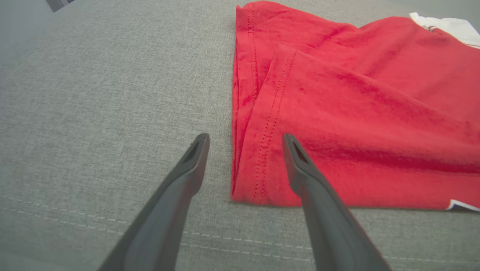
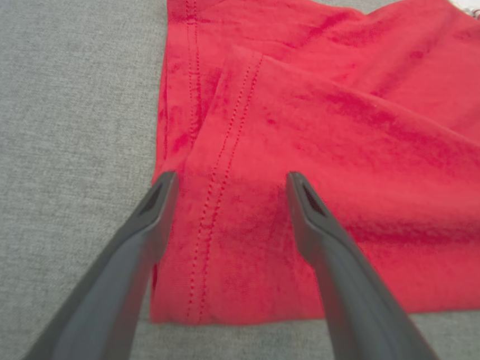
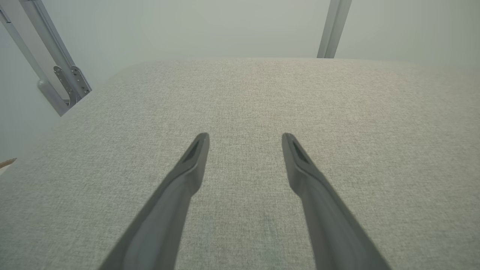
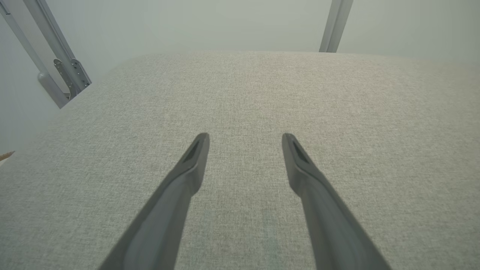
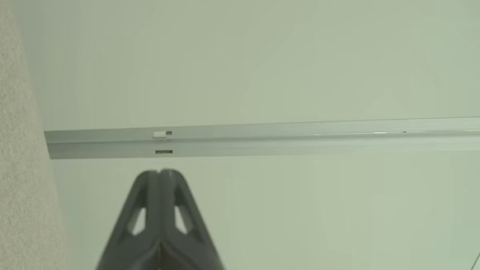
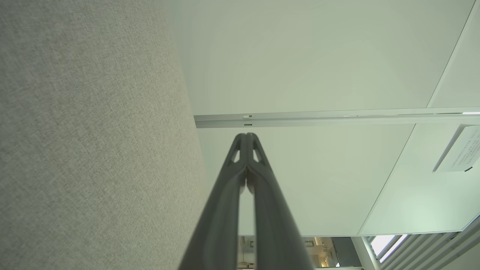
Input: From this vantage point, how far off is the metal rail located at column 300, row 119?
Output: Its depth is about 80.7 cm.
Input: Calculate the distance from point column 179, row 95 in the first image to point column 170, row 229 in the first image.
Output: Somewhere around 10.3 cm.
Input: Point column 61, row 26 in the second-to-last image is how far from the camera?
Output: 64.8 cm from the camera.
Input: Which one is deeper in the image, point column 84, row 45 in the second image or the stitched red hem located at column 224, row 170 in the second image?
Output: Point column 84, row 45 in the second image.
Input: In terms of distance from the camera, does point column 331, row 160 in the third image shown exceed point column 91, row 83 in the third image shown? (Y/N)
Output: N
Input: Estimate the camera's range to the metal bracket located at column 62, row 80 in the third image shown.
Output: Close to 71.8 cm.
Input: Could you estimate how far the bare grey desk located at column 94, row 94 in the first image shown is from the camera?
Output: 13.7 cm.
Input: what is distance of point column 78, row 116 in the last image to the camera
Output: It's roughly 15.1 cm from the lens.
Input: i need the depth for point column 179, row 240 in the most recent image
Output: I'd estimate 33.0 cm.
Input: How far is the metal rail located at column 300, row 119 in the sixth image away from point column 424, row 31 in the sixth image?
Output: Around 52.1 cm.
